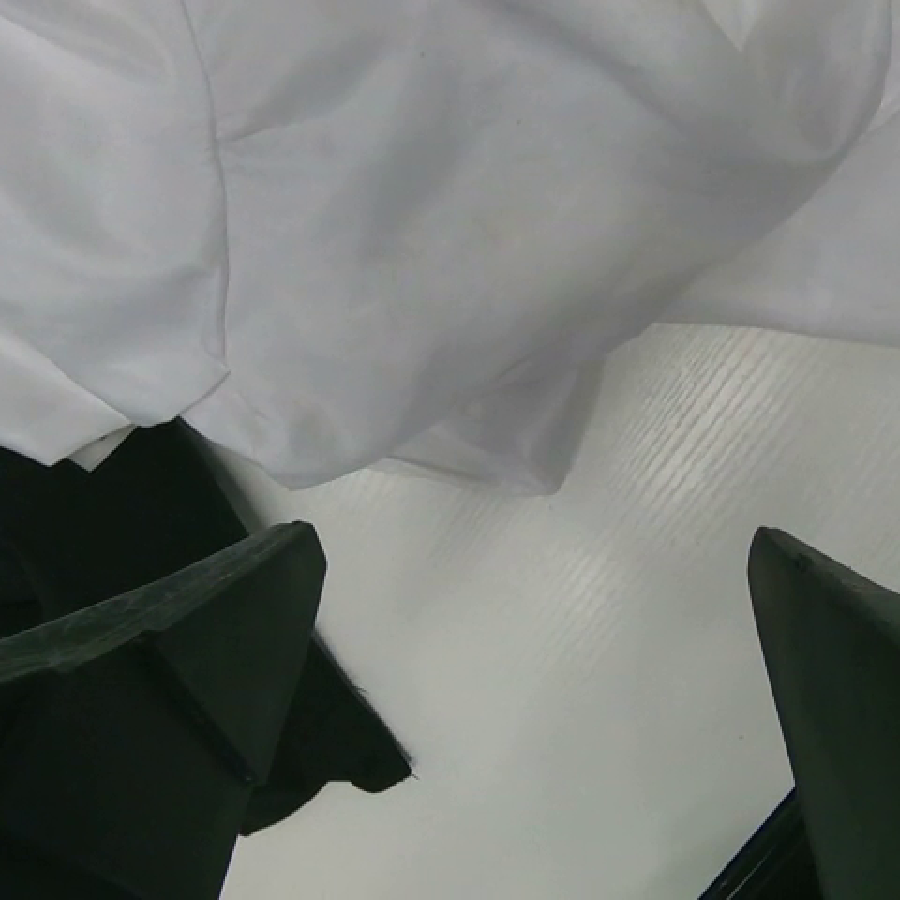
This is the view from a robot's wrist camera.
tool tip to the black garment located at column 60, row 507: 0.180 m.
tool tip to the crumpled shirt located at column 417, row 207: 0.103 m.
